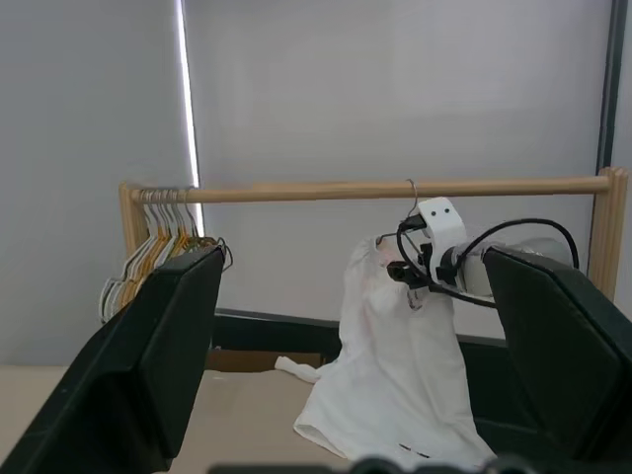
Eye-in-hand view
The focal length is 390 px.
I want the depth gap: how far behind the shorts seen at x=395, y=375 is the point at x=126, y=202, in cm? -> 11.3 cm
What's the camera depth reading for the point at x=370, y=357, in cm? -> 57.3 cm
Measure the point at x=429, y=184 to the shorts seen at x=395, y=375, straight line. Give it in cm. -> 28.5 cm
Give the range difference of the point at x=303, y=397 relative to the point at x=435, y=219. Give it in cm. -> 18.0 cm
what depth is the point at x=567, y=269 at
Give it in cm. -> 7.9 cm
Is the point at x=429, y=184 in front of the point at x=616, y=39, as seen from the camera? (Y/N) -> Y
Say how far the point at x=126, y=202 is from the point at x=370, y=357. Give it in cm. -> 46.9 cm
